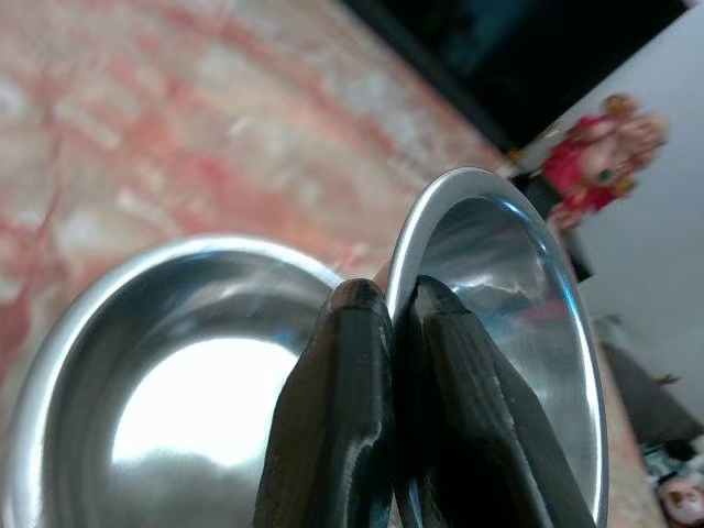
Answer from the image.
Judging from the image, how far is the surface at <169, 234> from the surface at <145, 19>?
22.3cm
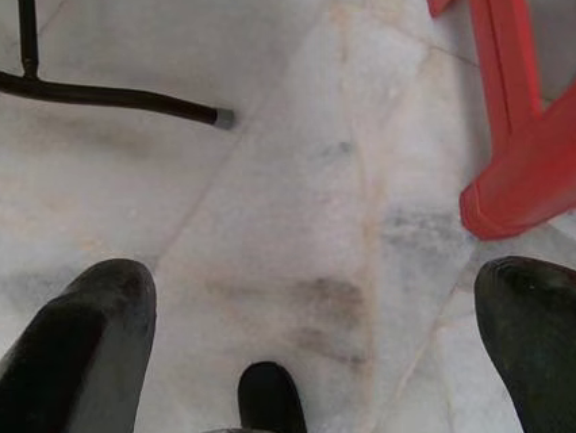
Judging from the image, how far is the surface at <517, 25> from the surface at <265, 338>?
42.1cm
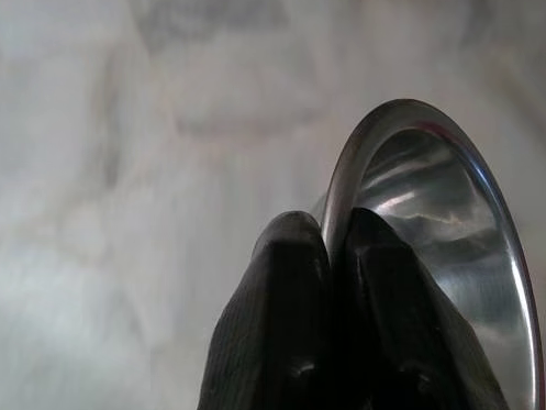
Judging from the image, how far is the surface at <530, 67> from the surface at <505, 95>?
7.4cm
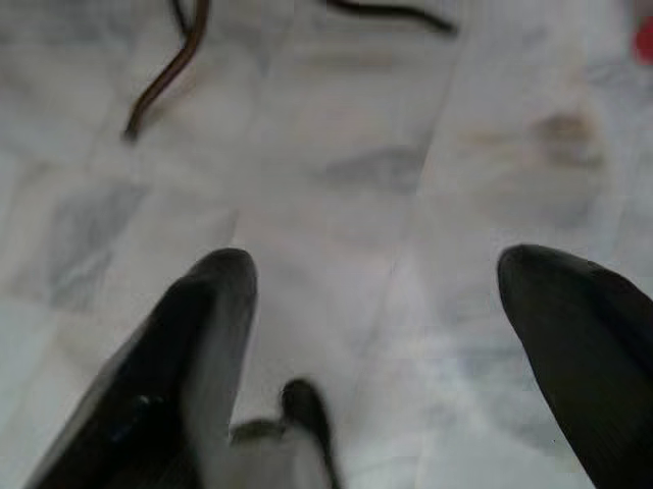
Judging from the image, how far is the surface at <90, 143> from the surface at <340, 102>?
50.6cm
